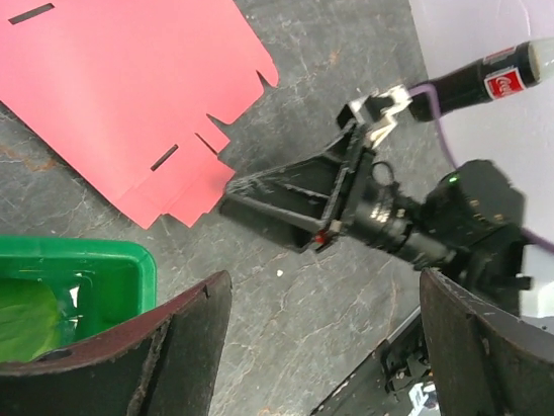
Question: The green crate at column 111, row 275: left or right of the hand?
Answer: Left

Question: Measured only along the gripper's pointing direction, how far away from the fingertips is the green crate?
Answer: Roughly 0.061 m

